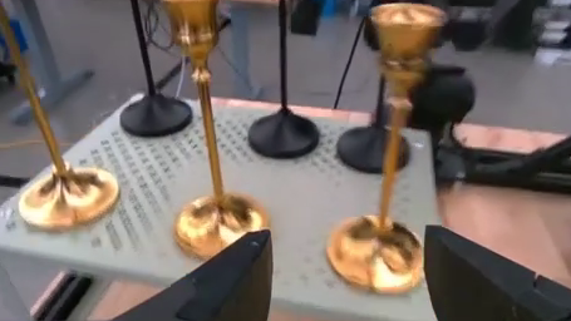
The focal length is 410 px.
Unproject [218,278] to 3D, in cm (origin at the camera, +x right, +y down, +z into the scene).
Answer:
(-1.2, 2.1, 7.3)

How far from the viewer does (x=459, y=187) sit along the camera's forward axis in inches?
22.47

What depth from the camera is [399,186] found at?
1.090 ft

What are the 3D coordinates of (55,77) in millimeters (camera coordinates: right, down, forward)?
(-1377, -500, 2556)

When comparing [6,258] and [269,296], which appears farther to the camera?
[6,258]

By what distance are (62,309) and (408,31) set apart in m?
0.398

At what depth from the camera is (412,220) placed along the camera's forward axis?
11.73 inches

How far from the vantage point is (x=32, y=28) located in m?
2.353

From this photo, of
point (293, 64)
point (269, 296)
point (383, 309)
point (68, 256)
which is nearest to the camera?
point (269, 296)

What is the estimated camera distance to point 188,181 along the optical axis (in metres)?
0.338

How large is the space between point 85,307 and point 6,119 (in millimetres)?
2396

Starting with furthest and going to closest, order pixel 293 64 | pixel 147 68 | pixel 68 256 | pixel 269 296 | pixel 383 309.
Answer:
1. pixel 293 64
2. pixel 147 68
3. pixel 68 256
4. pixel 383 309
5. pixel 269 296

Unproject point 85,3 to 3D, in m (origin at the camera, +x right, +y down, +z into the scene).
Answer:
(-1.933, -1.531, 4.137)

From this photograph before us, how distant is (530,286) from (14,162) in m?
2.392

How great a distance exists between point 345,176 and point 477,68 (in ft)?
10.553

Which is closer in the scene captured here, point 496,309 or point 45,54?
point 496,309

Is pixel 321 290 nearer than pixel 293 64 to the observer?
Yes

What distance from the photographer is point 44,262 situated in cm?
27.7

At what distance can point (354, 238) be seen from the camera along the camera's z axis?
27.1cm

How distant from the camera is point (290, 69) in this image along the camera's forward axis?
2981 millimetres

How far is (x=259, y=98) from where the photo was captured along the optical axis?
258.9 centimetres

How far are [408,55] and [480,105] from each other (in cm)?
272.5

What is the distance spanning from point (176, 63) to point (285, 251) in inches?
117.87
